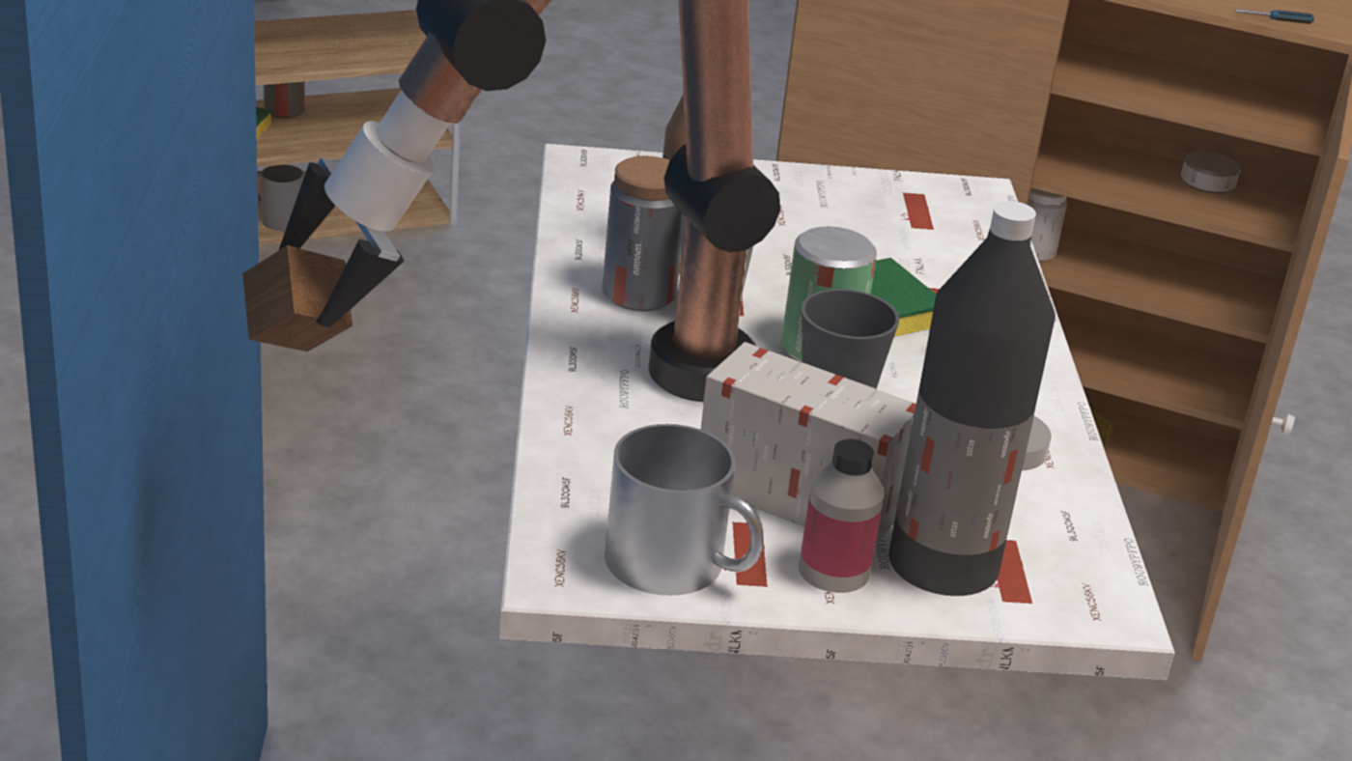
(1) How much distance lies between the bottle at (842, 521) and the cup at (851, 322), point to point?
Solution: 0.30 m.
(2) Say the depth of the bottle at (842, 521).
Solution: 1.51 m.
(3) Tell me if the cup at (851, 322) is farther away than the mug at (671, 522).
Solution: Yes.
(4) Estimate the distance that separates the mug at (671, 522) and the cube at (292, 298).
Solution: 0.34 m.
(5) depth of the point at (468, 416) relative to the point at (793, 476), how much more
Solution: 1.67 m.
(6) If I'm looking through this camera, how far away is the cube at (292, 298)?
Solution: 1.53 m.
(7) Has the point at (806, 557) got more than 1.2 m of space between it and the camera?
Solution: Yes.
